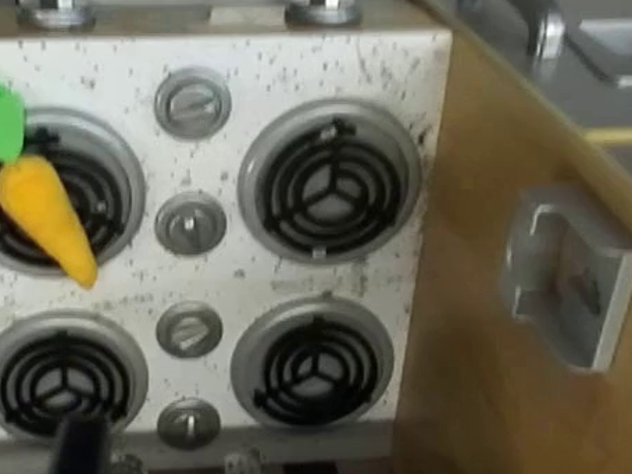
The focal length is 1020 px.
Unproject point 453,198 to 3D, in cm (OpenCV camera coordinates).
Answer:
(9.3, -2.5, 71.9)

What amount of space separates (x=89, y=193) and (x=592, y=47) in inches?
14.05

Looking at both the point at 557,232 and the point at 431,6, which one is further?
the point at 431,6

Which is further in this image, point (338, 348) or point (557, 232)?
point (338, 348)

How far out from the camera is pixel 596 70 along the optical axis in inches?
27.39

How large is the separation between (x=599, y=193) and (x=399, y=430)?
33.0 centimetres

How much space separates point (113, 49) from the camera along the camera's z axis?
0.674 metres

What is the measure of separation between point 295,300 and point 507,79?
0.234 meters

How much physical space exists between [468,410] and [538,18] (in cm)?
26.8

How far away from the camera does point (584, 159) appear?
569 mm

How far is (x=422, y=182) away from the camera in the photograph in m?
0.743

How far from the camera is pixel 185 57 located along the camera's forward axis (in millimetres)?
684

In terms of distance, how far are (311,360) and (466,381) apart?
0.421 feet

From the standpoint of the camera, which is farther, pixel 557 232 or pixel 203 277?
pixel 203 277

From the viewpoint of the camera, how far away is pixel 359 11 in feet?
2.391

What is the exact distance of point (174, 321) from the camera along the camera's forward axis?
0.770 meters

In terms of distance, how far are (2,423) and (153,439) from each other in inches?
4.85

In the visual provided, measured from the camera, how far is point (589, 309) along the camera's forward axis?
0.525 meters

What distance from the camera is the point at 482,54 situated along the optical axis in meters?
0.681

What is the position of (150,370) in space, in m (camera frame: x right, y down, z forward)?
(-0.130, 0.105, 0.786)

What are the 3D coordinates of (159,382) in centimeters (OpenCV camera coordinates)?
(-12.5, 11.5, 79.3)
